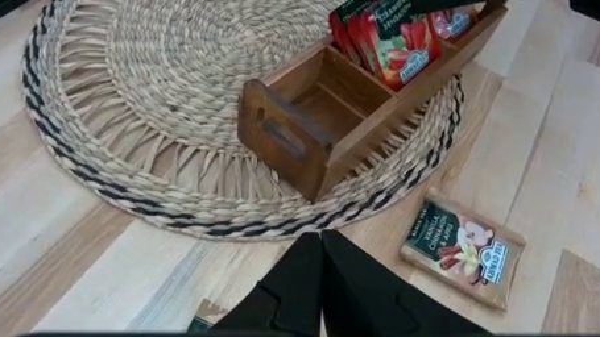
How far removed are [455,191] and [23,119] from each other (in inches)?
12.86

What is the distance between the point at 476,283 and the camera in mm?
286

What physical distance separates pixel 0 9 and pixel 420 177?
0.38 m

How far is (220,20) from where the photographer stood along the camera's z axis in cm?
38.7

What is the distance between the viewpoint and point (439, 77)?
351 mm

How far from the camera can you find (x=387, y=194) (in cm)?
31.4

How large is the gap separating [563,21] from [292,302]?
519 millimetres

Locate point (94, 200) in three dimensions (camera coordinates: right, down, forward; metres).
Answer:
(-0.138, 0.022, 0.280)

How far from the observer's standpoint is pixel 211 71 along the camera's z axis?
35.3cm

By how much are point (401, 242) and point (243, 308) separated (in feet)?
0.81

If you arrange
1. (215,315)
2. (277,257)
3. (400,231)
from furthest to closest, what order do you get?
(400,231)
(277,257)
(215,315)

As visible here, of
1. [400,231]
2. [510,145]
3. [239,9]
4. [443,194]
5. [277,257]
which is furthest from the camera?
[239,9]

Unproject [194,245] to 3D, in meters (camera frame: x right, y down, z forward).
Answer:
(-0.069, 0.050, 0.274)

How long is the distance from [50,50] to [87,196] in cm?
14.3

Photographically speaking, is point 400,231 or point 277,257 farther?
point 400,231

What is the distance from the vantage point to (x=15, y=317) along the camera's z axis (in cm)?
23.5

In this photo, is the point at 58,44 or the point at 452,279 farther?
the point at 58,44

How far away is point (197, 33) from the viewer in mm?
375

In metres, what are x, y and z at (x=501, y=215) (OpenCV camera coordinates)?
(0.150, 0.035, 0.322)

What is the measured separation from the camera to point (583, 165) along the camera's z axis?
36.0cm

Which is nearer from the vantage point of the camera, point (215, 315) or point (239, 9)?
point (215, 315)

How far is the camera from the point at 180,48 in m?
0.36

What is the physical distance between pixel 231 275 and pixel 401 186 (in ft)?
0.46
